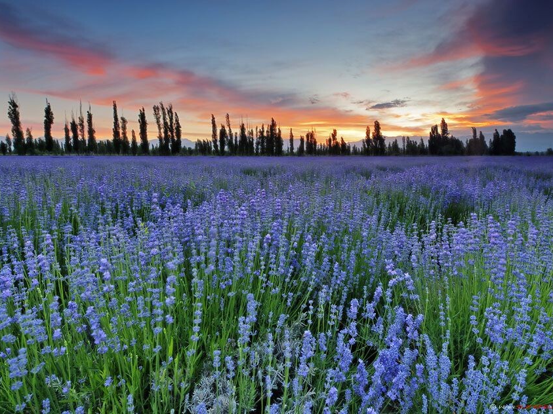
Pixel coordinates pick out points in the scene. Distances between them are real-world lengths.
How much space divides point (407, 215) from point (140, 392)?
5.62m

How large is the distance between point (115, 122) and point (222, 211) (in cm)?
5564

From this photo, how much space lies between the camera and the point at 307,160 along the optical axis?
20.5 m

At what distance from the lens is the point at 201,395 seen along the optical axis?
5.83 feet

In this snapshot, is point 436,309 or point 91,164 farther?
point 91,164

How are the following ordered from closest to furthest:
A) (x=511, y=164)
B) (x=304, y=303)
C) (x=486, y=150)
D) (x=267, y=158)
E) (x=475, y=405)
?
1. (x=475, y=405)
2. (x=304, y=303)
3. (x=511, y=164)
4. (x=267, y=158)
5. (x=486, y=150)

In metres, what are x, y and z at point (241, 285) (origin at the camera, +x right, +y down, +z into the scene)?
(-0.29, 0.65, 2.58)

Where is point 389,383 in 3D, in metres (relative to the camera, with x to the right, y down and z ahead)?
(0.67, 1.04, 1.84)

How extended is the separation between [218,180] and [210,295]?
6.48 meters

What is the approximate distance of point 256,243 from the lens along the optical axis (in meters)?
2.67

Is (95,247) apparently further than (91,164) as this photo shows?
No

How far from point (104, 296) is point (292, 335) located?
4.84 feet

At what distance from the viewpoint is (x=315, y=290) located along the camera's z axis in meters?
3.19

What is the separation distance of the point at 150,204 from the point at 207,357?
170 inches

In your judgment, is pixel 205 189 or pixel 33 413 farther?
pixel 205 189

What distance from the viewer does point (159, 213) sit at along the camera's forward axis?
11.8ft

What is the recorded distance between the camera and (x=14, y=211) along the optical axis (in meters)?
4.79

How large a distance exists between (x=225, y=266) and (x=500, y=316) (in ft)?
7.07

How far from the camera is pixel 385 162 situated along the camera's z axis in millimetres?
17827

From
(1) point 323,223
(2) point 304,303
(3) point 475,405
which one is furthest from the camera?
(1) point 323,223

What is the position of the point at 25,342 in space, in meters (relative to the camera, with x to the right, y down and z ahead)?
(-1.37, 0.74, 1.72)

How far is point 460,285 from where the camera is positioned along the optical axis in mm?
2952

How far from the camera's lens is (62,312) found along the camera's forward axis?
2172 mm
